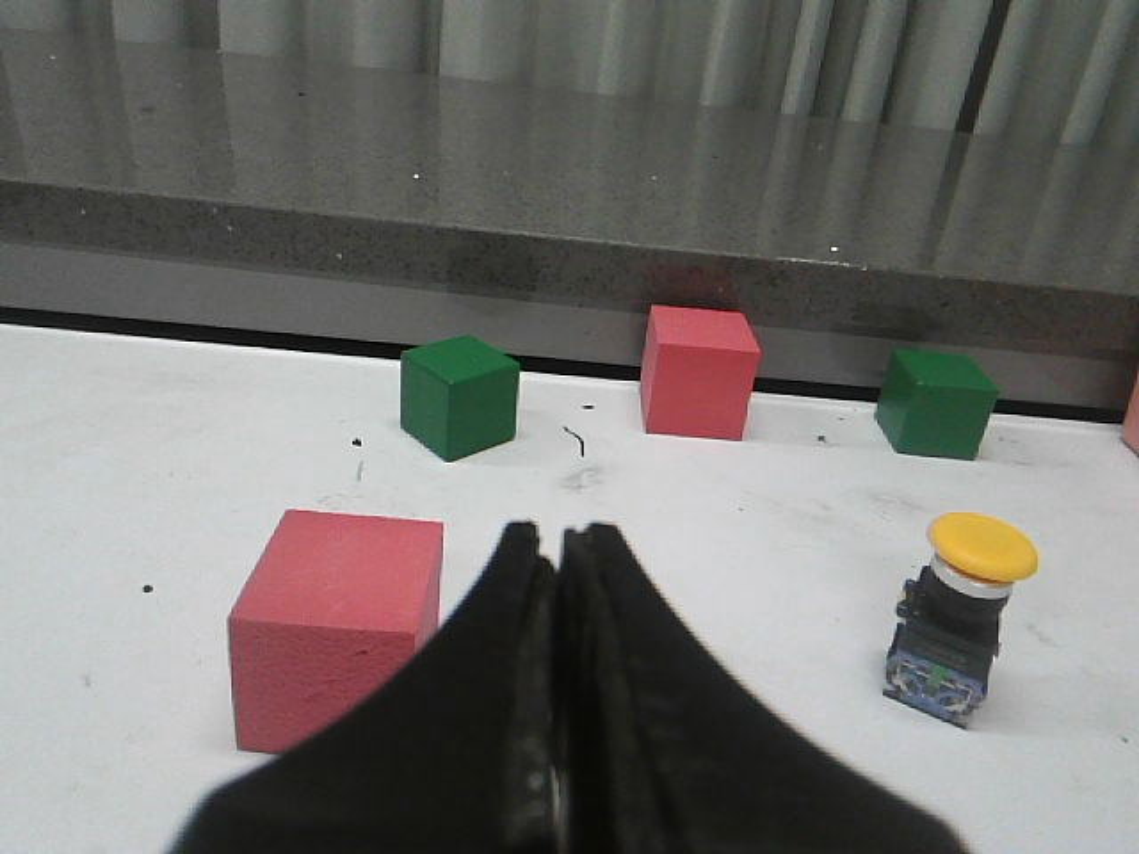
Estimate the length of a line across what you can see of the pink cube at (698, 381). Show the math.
Real span ~ 7.8 cm
Edges: (694, 434), (705, 310)
Apparent span = sqrt((705 - 694)**2 + (434 - 310)**2) = 124 px
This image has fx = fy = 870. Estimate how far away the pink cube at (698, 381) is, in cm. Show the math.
Distance from the camera = focal length * real span / apparent span = 870 * 7.8 / 124 = 54.7 cm
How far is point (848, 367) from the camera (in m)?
0.58
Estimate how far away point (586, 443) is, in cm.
50.7
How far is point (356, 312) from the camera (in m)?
0.57
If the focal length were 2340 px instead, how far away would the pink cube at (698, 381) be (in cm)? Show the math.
Distance from the camera = focal length * real span / apparent span = 2340 * 7.8 / 124 = 147.2 cm
